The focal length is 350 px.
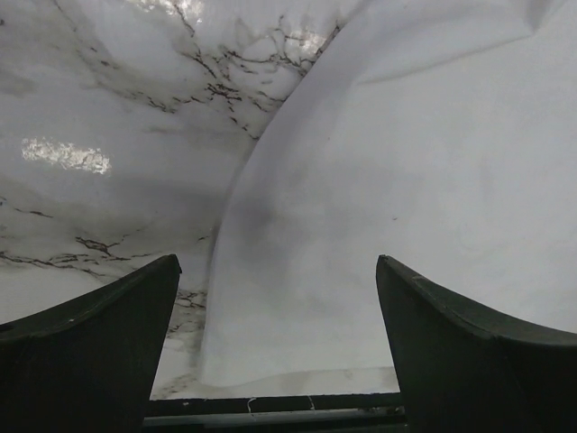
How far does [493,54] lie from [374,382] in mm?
220

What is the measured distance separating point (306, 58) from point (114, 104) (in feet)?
0.269

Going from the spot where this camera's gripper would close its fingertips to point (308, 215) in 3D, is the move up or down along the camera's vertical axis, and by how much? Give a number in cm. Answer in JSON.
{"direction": "up", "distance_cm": 2.2}

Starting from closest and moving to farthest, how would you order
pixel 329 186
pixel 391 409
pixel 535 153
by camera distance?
pixel 329 186 < pixel 535 153 < pixel 391 409

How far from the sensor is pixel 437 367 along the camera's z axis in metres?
0.089

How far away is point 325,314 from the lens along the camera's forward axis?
8.41 inches

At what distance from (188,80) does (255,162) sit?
0.045 m

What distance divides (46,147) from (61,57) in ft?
0.117

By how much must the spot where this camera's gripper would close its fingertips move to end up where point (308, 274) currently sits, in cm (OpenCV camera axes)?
(1.6, 1.1, 4.9)

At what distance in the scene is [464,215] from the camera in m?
0.212

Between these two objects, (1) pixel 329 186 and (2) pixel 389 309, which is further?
(1) pixel 329 186

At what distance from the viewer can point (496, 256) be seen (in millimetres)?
235

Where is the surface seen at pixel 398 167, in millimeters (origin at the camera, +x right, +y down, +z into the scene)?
(57, -28, 186)

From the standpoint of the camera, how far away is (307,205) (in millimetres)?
181

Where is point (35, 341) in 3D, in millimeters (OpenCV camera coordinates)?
(-49, 23, 67)

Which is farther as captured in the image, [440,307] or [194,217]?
[194,217]

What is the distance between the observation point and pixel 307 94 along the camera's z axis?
15.8cm

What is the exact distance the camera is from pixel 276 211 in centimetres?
17.7

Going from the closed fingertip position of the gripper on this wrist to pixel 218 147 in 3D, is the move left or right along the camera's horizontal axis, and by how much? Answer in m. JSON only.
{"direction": "left", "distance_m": 0.026}

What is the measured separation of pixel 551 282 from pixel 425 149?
170 millimetres

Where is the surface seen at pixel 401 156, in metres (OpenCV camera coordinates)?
(0.058, -0.034, 0.184)

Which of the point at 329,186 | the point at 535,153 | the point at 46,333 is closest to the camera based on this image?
the point at 46,333

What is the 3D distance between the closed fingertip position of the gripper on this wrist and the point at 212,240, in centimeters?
4.4

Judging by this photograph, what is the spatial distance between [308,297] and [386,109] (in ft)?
0.361

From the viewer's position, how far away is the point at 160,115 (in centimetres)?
14.8

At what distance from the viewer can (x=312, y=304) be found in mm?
208

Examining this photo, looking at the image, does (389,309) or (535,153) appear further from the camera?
(535,153)
